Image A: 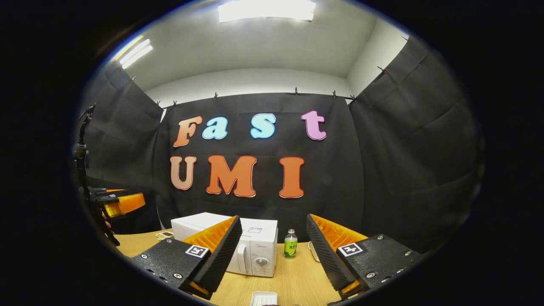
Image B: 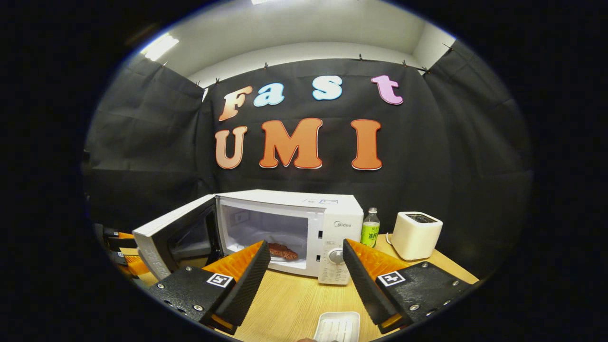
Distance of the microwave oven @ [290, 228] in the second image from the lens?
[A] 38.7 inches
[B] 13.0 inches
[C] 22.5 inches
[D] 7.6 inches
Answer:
C
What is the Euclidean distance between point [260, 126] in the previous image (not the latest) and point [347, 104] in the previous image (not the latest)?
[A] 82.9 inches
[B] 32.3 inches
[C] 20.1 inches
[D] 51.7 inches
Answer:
B
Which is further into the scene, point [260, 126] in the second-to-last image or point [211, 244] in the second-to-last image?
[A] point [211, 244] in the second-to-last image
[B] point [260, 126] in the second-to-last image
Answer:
B
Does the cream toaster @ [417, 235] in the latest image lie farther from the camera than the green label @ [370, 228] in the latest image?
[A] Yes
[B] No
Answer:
B
